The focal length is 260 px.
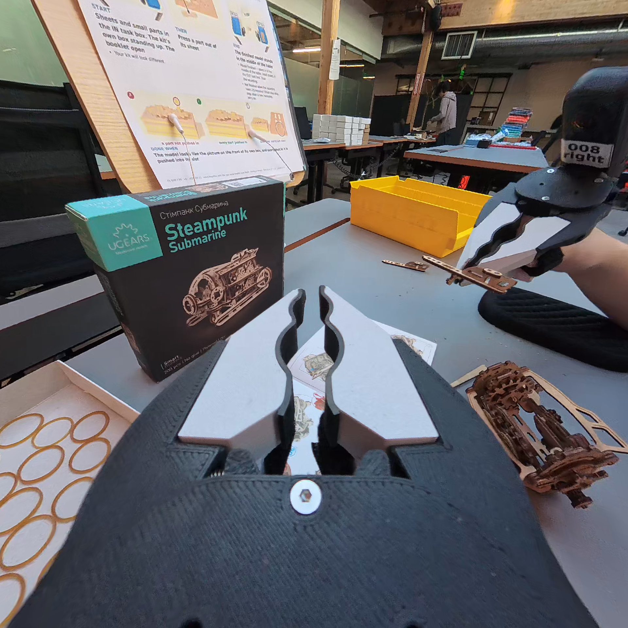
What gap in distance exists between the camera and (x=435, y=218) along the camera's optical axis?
0.535 meters

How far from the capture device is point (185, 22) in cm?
32.6

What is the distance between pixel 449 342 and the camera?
1.157ft

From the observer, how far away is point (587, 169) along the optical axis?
253 mm

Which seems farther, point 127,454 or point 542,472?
point 542,472

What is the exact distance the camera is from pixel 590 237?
285mm

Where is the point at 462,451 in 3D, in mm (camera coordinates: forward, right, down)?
(61, 34, 32)

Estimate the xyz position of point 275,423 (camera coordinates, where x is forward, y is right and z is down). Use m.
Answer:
(0.070, -0.010, 0.029)

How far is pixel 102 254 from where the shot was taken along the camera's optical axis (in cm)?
18.5

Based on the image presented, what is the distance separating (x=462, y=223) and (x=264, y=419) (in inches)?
30.34

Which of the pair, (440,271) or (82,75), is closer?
(82,75)

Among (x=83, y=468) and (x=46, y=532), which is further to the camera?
(x=83, y=468)

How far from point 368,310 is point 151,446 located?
359 millimetres

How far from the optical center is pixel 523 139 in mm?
3314

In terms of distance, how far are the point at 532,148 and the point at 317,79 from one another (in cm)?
383.1

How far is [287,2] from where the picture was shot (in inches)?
168.62

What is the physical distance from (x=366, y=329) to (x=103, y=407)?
0.274 m
